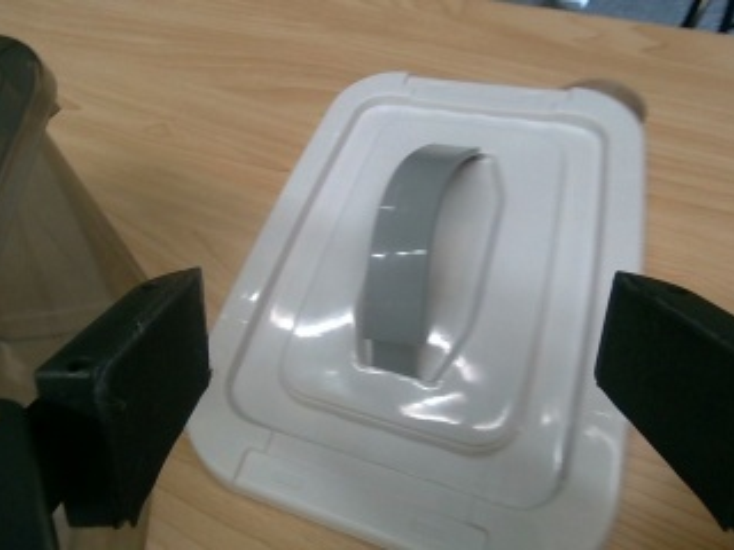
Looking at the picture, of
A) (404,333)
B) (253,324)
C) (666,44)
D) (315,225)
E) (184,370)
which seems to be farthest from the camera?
(666,44)

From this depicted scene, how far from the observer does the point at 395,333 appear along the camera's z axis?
7.59 inches

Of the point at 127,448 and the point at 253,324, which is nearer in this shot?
the point at 127,448

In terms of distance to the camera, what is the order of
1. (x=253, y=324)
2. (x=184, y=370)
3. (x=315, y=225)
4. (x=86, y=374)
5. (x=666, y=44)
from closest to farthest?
(x=86, y=374), (x=184, y=370), (x=253, y=324), (x=315, y=225), (x=666, y=44)

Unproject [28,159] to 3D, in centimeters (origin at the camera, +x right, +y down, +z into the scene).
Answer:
(-9.3, -3.2, 13.3)

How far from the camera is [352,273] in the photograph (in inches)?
9.09

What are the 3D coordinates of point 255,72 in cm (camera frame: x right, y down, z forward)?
(-7.6, -13.8, 33.6)

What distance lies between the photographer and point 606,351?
96 mm

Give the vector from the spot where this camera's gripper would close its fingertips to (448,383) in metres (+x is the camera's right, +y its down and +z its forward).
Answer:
(0.026, 0.036, 0.084)

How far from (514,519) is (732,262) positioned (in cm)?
14.9

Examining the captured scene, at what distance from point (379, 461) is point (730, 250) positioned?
179 millimetres

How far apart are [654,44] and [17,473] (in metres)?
0.361

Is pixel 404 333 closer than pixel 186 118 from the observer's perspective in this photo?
Yes

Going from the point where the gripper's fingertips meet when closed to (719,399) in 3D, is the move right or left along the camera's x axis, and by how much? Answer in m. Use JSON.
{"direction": "right", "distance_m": 0.044}

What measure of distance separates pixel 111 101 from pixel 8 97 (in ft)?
0.743

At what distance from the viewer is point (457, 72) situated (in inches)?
12.19

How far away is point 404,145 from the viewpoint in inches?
10.76

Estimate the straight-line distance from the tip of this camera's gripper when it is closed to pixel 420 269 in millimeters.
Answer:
76

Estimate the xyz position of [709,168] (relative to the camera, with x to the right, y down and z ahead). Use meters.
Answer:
(0.168, -0.052, 0.248)

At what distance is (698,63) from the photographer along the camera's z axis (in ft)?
0.944

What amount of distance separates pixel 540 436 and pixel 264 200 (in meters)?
0.179

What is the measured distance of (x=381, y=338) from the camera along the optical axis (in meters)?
0.195

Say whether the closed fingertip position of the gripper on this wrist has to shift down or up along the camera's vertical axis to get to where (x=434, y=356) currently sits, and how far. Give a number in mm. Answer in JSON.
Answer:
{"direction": "down", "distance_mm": 26}

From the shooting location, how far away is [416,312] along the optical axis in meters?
0.188

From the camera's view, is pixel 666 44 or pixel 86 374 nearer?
pixel 86 374

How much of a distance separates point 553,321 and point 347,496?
10.6 centimetres

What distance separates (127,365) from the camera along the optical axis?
0.068 meters
